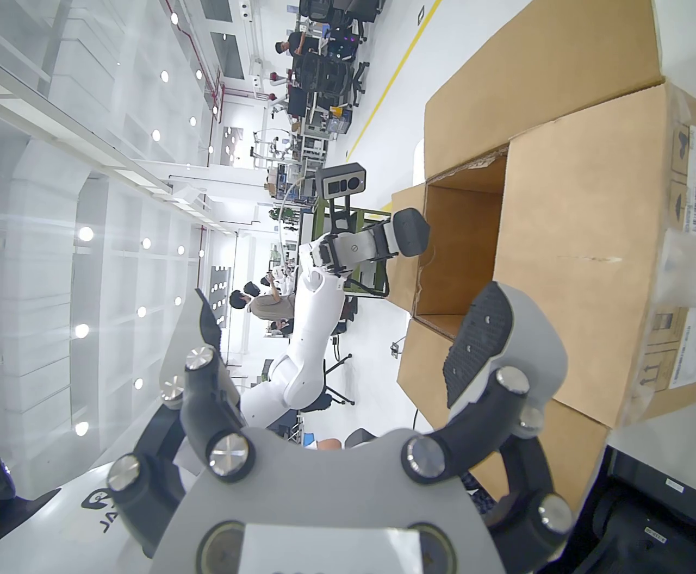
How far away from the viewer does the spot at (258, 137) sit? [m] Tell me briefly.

The spot at (258, 137) has a depth from the camera of 6.14 meters.

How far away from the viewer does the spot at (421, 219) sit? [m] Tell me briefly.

The spot at (421, 219) has a depth from the camera of 0.31 meters.

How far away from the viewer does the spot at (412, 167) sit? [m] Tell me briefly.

The spot at (412, 167) has a depth from the camera of 2.19 meters.

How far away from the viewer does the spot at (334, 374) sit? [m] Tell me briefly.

The spot at (334, 374) has a depth from the camera of 3.90 meters.

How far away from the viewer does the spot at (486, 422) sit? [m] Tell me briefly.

The spot at (486, 422) has a depth from the camera of 0.06 meters.

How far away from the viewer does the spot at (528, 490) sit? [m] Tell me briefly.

The spot at (528, 490) has a depth from the camera of 0.06 meters.

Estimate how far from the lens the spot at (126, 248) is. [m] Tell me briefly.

The spot at (126, 248) is at a depth of 4.76 meters.

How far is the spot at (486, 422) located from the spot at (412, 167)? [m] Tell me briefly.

The distance separating the spot at (486, 422) and the spot at (412, 167) is roughly 2.42 meters.

